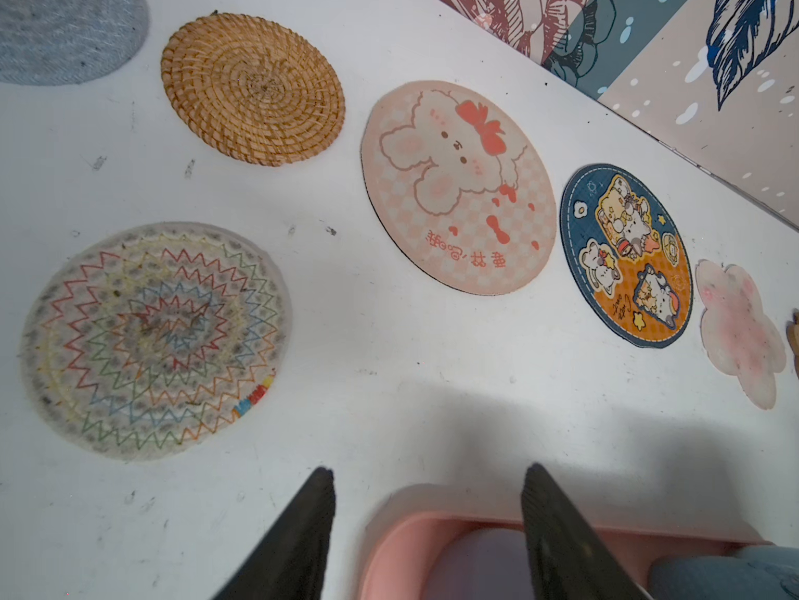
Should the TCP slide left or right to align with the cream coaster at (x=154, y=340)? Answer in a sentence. Relative to the end effector, the cream coaster at (x=154, y=340) falls on the left.
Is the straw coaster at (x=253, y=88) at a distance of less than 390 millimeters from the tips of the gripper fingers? yes
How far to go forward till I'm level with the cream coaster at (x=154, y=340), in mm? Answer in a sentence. For the fingertips to be even with the cream coaster at (x=154, y=340), the arm must advance 76 millimeters.
